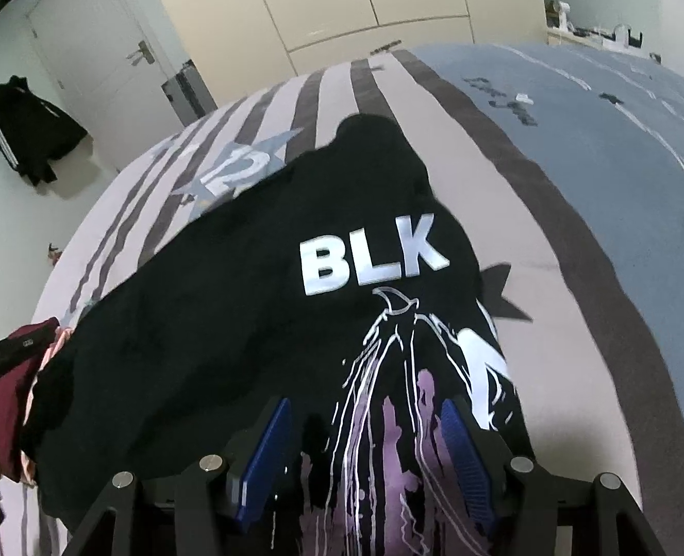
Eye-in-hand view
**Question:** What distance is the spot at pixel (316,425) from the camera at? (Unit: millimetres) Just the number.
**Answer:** 129

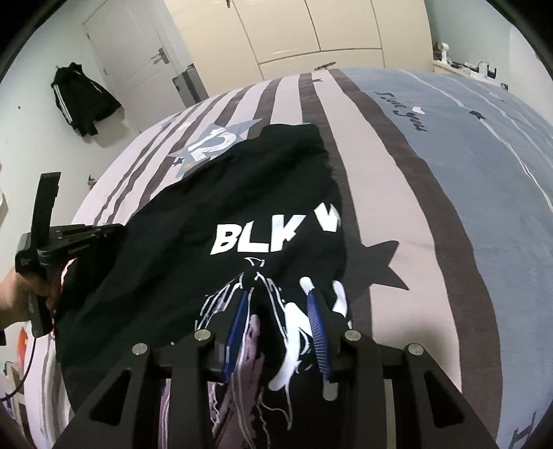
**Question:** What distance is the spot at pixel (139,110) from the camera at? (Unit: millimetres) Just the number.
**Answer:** 1600

